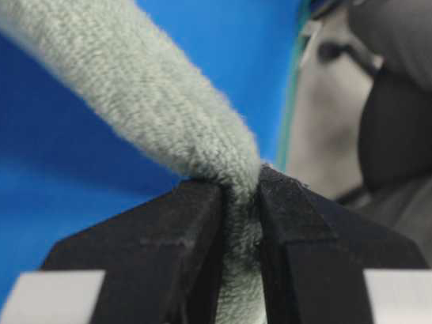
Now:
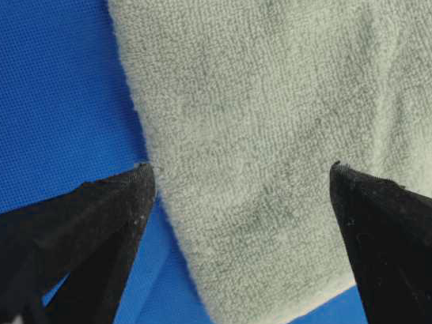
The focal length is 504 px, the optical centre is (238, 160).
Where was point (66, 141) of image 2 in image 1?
out of view
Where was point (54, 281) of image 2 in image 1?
on the gripper
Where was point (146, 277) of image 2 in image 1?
out of view
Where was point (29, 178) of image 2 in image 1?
out of view
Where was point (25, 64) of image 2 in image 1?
out of view
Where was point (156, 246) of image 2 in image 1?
out of view
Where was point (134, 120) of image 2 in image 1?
out of view
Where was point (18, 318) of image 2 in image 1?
on the gripper
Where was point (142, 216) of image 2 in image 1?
on the gripper
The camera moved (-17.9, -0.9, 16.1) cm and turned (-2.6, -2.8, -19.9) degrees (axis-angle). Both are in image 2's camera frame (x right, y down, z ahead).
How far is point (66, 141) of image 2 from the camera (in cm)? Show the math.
In image 1: out of view, so can't triangulate
Depth by eye ≈ 22.2 cm
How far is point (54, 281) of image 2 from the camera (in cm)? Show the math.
In image 1: it moves with the camera, so can't triangulate
Depth by eye ≈ 9.8 cm
